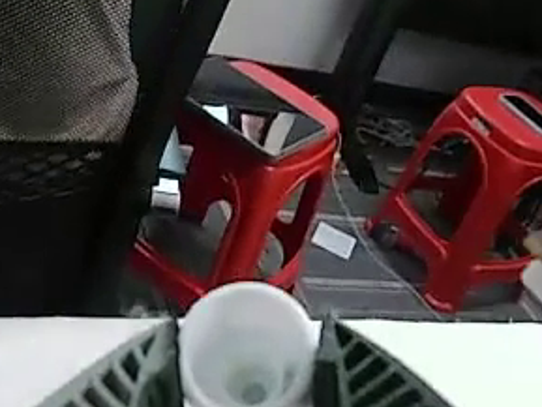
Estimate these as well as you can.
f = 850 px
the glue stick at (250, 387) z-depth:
13.1 centimetres
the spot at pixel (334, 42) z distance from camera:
247.9 centimetres
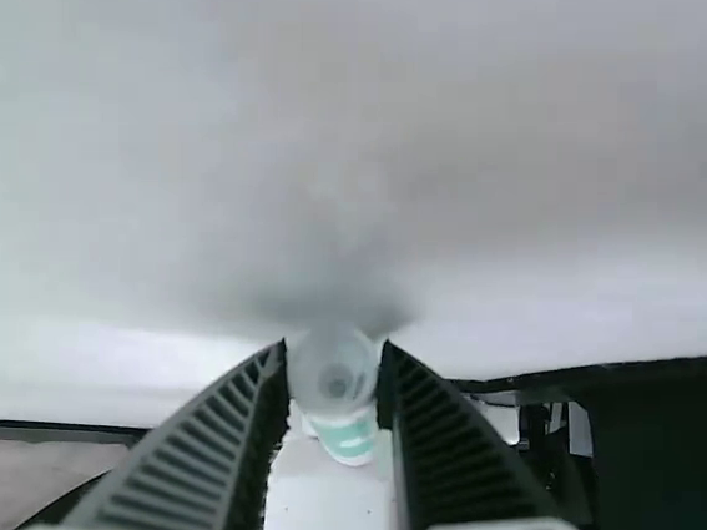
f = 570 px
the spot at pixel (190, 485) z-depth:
8.8 centimetres
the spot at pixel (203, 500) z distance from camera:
8.6 centimetres
